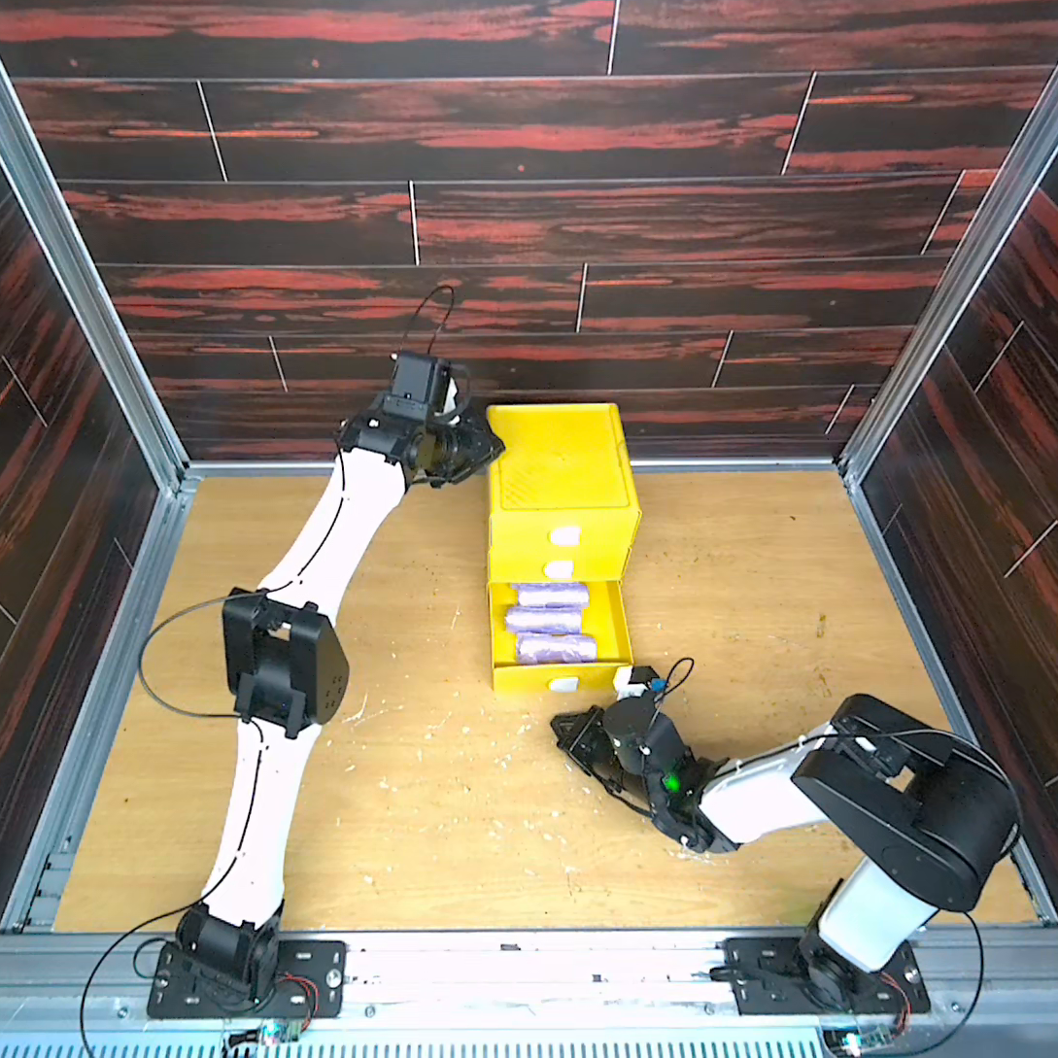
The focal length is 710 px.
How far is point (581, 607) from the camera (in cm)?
101.9
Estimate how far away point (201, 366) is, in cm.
111.5
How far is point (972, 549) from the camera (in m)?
0.962
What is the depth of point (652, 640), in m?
1.027
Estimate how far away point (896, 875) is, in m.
0.490
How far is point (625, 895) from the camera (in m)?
0.811
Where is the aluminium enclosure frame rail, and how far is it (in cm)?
(5, 994), 74.4 cm
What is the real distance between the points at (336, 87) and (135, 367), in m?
0.534
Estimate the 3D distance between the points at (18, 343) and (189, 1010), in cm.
77.7
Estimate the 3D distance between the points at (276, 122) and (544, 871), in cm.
92.2
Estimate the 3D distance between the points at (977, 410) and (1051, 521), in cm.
19.6
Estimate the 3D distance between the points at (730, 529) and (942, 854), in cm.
74.5
